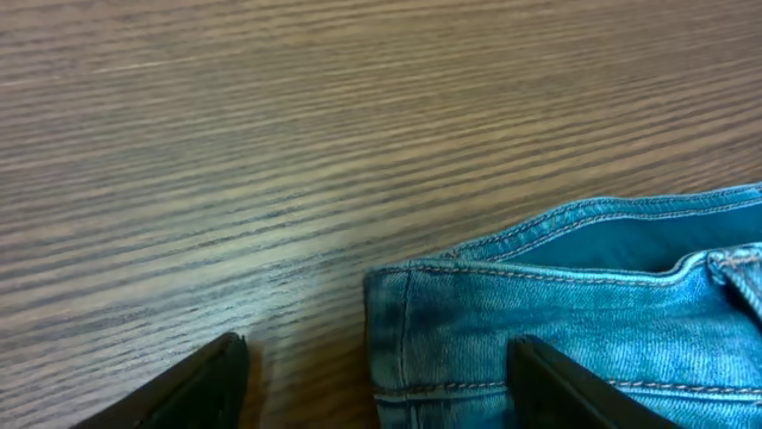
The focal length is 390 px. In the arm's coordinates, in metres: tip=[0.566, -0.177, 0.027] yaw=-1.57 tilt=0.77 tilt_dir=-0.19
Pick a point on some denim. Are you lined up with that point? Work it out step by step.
Denim: pixel (623, 278)
Going straight down, the gripper lands at: (370, 354)
Error right in the picture ≈ 0.061 m
Error up in the picture ≈ 0.019 m
Picture right, in the arm's axes = (cos(yaw), sin(yaw)) = (cos(-1.57), sin(-1.57)) = (0.001, -1.000)
Picture up, in the arm's axes = (-sin(yaw), cos(yaw)) = (1.000, 0.001)
Move = error right × picture right + error up × picture up = 0.061 × (0.001, -1.000) + 0.019 × (1.000, 0.001) = (0.019, -0.061) m
New position = tip + move = (0.566, -0.177) + (0.019, -0.061) = (0.585, -0.238) m
Length of the move = √(0.019² + (-0.061)²) = 0.064 m
Lined up (within 0.02 m)? 0.064 ≥ 0.02, so no
